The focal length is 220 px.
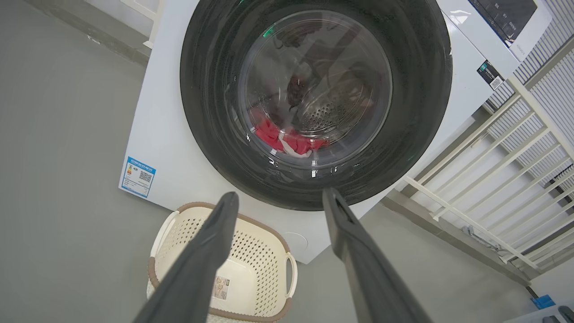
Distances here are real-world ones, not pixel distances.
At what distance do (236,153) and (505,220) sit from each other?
1718 millimetres

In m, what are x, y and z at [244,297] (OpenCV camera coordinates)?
(-0.095, 0.334, 0.511)

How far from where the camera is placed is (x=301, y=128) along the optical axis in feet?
1.641

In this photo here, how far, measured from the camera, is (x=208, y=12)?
0.306 meters

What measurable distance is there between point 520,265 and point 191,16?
2.417 m

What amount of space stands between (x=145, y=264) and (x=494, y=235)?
6.262 feet

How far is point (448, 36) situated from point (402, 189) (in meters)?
1.172

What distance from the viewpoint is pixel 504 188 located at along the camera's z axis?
3.817 ft

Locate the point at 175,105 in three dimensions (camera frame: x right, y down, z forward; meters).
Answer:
(-0.209, -0.093, 0.417)

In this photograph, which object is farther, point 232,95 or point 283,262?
point 283,262

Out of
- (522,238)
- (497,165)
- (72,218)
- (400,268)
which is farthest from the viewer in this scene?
(522,238)

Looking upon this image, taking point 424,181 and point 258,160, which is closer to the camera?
point 258,160

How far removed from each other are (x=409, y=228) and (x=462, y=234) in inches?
18.28

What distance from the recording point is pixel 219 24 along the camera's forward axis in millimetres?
313

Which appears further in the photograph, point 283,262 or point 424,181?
point 424,181

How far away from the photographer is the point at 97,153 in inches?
22.51

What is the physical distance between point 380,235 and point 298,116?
0.817 m

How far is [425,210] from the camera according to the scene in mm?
1351

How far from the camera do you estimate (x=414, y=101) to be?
37.5 cm

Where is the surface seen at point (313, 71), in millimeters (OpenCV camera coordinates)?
(54, -161, 425)

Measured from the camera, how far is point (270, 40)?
374 mm

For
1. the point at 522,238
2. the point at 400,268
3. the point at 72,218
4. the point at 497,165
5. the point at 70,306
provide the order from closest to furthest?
the point at 70,306, the point at 72,218, the point at 400,268, the point at 497,165, the point at 522,238

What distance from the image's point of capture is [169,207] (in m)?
0.551
